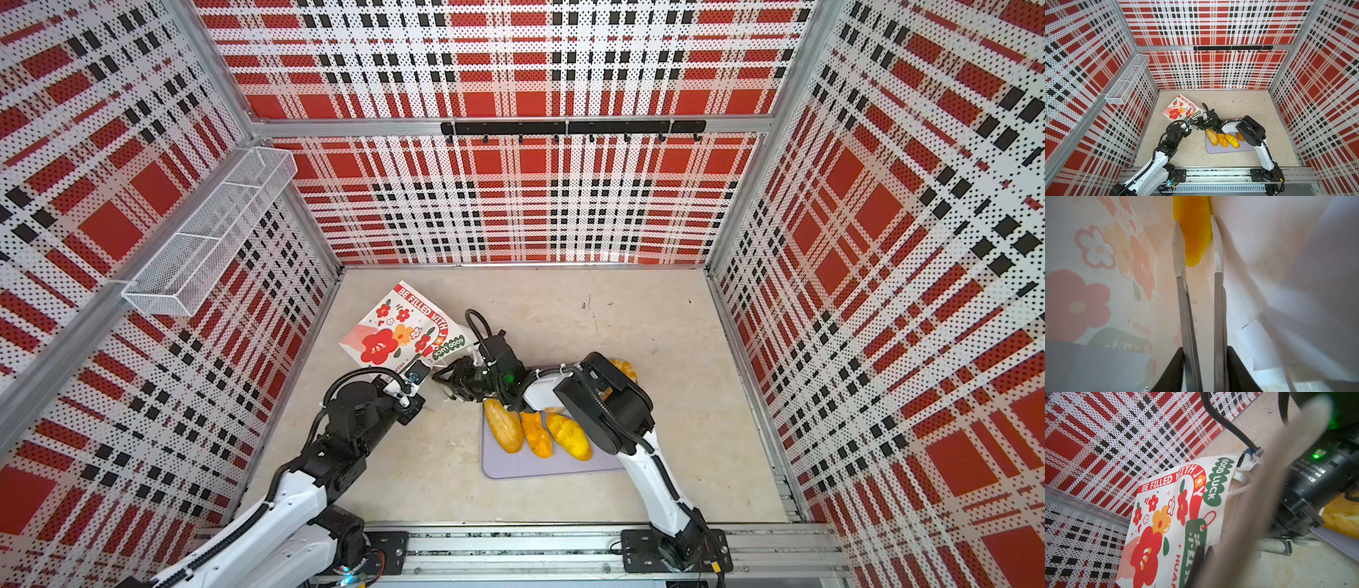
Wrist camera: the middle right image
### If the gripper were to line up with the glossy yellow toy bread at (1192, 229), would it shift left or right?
Should be left.

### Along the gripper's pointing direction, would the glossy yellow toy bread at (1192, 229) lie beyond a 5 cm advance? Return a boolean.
True

